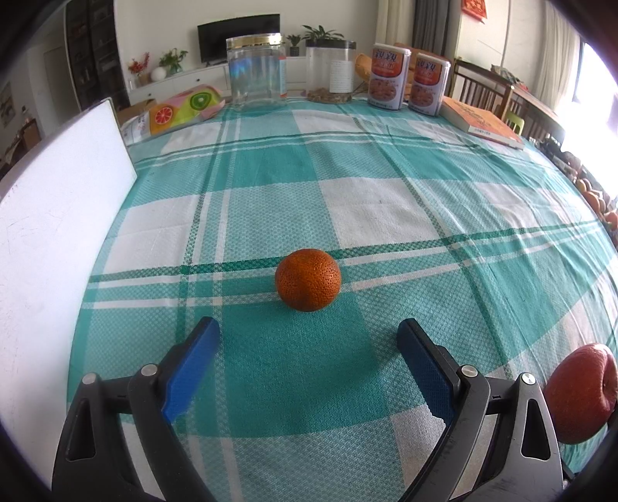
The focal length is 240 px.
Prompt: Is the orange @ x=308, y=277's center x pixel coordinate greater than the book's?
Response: no

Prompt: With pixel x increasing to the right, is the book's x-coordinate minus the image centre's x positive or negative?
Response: positive

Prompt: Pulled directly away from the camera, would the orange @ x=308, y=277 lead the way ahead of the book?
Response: no

